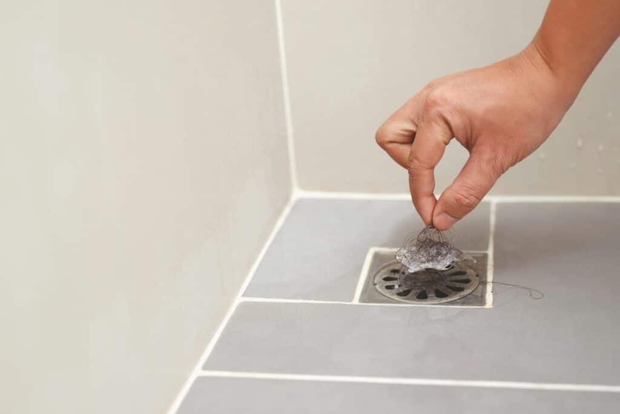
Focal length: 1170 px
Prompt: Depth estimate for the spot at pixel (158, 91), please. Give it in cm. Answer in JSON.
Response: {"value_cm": 75.0}

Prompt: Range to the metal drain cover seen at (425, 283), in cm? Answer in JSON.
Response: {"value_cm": 88.1}

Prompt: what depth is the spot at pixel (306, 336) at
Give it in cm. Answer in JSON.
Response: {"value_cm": 82.0}

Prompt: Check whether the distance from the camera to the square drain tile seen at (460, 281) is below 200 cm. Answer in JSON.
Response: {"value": true}

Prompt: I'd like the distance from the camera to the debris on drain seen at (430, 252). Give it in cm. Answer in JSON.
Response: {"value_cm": 87.8}

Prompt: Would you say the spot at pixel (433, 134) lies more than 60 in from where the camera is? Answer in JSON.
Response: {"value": false}

